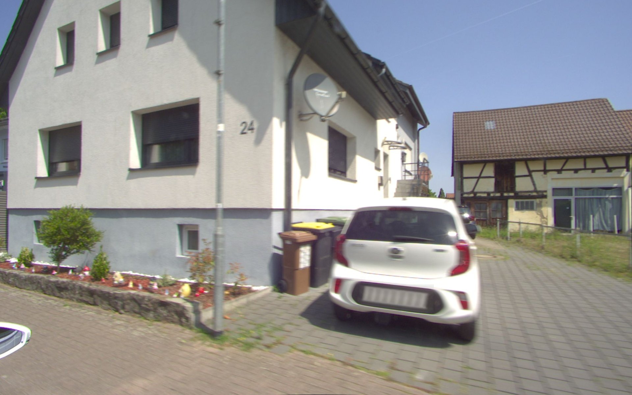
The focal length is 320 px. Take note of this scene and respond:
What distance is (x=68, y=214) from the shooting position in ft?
21.4

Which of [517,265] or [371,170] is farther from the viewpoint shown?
[371,170]

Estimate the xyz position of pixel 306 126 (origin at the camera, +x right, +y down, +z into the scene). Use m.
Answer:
(-0.20, -1.45, 6.29)

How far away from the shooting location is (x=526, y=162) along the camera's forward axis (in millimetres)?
19867

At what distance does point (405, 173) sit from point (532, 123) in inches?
489

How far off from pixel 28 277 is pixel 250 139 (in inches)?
183

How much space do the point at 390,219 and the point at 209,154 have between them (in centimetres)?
375

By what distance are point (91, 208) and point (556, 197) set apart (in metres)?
22.9

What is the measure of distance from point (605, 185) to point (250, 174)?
21.9m

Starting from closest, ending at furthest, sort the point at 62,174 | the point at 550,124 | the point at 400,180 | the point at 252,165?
the point at 252,165, the point at 62,174, the point at 400,180, the point at 550,124

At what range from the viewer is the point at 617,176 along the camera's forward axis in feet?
59.7

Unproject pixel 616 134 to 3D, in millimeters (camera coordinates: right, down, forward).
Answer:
(17674, -3894, 19022)

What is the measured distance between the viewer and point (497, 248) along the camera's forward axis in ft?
38.0

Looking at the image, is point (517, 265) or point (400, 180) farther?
point (400, 180)

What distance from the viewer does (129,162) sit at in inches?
273

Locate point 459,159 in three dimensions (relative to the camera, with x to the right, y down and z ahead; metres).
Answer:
(9.24, -2.74, 20.87)

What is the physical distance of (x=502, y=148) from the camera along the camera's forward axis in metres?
20.7

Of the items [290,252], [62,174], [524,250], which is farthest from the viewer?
[524,250]

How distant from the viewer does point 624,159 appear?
59.2ft

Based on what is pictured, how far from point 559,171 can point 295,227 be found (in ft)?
66.6

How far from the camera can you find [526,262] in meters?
8.02

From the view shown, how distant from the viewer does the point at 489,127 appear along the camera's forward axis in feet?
74.9
